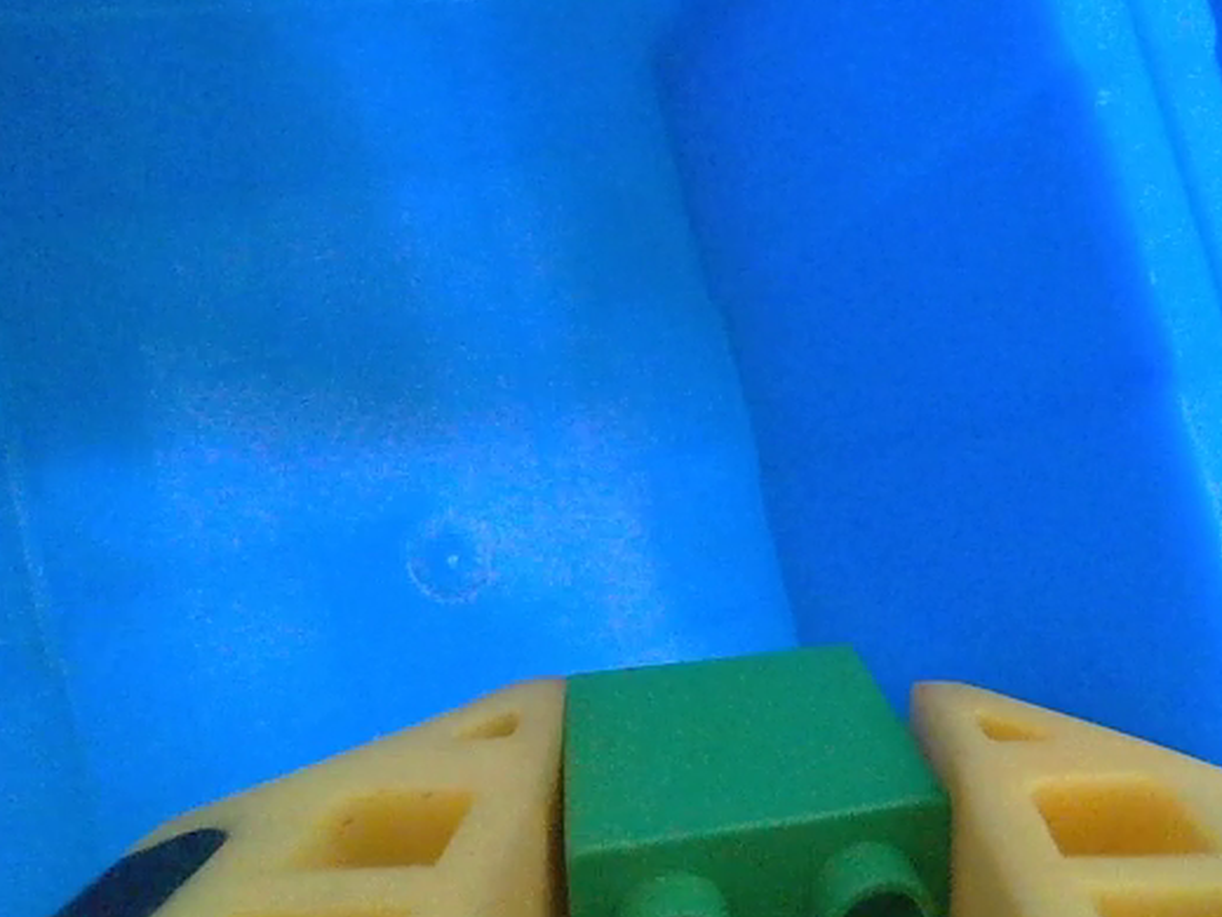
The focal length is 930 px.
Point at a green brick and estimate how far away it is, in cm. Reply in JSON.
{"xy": [746, 812], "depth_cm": 6.9}
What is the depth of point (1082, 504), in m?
0.11
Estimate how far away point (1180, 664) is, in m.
0.10
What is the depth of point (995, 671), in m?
0.13
